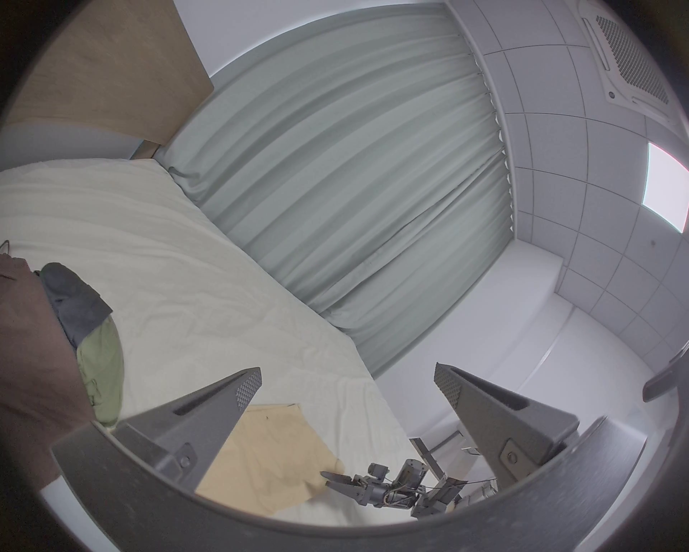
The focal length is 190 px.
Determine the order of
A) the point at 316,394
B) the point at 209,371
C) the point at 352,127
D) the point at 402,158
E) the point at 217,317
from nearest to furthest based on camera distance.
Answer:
the point at 209,371
the point at 217,317
the point at 316,394
the point at 352,127
the point at 402,158

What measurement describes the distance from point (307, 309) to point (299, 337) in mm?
449

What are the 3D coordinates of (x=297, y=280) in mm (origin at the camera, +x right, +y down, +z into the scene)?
(-329, 27, 1288)

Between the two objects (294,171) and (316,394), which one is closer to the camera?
(316,394)

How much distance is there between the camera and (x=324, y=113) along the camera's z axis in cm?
82.4

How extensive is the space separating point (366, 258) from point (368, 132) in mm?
856

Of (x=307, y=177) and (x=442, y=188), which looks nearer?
(x=307, y=177)

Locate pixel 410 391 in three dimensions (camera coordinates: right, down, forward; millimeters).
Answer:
(744, 1280, 1820)

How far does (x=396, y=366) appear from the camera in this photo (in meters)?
2.07

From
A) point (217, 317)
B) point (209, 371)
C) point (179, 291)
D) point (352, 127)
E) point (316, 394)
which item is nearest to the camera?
point (209, 371)

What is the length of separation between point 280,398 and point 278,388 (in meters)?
0.03

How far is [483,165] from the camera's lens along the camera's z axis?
4.444 ft

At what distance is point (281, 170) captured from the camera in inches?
36.17

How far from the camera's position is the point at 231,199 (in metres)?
0.90

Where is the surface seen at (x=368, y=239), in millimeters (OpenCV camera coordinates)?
(176, -263, 1319)

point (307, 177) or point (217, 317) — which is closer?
point (217, 317)

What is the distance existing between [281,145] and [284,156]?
0.06 m

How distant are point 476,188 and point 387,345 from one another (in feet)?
6.05

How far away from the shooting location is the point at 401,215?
1.31m

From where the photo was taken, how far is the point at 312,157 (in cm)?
92.0

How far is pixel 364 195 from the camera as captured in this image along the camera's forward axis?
114.8 cm

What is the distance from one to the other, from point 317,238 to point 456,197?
1257 mm

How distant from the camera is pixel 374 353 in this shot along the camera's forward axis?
1.96 metres
